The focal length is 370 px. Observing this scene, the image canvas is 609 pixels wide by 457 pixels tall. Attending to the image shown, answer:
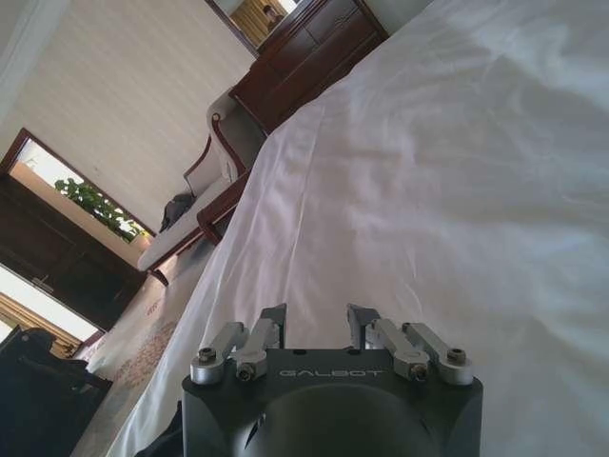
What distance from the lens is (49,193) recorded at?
4543 millimetres

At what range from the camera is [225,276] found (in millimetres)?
718

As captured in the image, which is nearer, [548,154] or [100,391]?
[548,154]

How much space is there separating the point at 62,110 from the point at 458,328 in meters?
4.347

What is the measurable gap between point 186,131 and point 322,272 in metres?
3.490

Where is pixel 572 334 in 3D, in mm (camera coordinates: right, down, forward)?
(172, 65, 233)

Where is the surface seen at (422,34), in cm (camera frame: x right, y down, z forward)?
(30.7, -49.3, 92.5)

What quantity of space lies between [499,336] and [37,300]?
5.055 m

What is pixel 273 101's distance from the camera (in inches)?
112.79

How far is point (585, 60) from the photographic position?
0.387 metres

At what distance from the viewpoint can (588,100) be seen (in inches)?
13.90

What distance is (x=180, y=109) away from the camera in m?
3.492

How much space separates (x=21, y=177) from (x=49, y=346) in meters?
2.455

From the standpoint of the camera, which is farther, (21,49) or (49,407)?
(21,49)

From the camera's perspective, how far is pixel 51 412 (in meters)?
2.750

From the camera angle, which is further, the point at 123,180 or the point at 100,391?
the point at 123,180

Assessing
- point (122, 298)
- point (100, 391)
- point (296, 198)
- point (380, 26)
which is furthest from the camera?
point (122, 298)

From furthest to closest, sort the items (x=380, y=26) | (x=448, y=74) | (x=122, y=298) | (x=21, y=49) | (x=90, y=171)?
(x=122, y=298) → (x=90, y=171) → (x=21, y=49) → (x=380, y=26) → (x=448, y=74)

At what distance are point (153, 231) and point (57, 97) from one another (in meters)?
1.657

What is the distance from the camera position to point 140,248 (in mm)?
5162

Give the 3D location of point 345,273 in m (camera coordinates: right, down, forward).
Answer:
(0.054, 0.050, 0.444)

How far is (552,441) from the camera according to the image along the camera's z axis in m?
0.206

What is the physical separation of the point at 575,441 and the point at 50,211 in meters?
5.314
